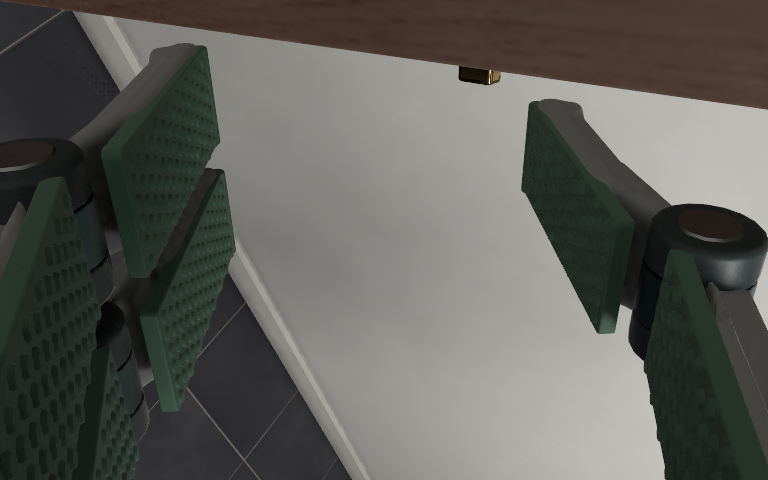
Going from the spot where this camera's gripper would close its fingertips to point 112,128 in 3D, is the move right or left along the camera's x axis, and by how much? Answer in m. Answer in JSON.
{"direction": "left", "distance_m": 0.048}

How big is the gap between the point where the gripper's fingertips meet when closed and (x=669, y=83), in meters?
0.182

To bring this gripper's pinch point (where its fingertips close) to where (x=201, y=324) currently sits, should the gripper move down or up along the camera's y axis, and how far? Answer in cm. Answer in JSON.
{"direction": "down", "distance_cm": 3.4}

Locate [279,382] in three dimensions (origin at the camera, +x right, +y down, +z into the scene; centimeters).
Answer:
(-28.9, 39.4, 195.2)

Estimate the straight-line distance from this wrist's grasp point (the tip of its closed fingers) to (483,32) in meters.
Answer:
0.195

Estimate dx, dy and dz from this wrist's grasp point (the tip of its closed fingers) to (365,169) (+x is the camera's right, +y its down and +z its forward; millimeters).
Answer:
(-26, -93, 898)

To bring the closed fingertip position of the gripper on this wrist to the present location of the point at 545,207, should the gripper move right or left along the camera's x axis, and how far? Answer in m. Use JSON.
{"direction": "right", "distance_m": 0.042}

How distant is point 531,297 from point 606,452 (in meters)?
0.407

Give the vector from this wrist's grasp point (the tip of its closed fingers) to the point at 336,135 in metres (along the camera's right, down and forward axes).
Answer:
(-0.069, -0.142, 0.878)

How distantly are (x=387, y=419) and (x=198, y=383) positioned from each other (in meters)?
0.486

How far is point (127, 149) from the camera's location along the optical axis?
0.402ft

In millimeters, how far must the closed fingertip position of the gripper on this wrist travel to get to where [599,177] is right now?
55

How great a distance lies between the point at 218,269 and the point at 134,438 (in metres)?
0.058

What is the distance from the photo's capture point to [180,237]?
0.528 feet

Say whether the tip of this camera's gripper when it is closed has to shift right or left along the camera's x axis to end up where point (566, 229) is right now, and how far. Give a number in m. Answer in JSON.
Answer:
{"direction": "right", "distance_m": 0.043}

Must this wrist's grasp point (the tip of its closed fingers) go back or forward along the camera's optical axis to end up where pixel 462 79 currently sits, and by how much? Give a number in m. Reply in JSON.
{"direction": "forward", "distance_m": 0.199}

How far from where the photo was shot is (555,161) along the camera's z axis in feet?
0.545

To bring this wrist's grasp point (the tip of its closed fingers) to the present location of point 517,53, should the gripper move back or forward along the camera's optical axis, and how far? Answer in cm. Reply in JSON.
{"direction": "forward", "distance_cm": 16.0}

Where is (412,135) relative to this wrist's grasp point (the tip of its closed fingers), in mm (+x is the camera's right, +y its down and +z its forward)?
(40, -127, 777)

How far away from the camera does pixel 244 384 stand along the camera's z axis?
183.4cm
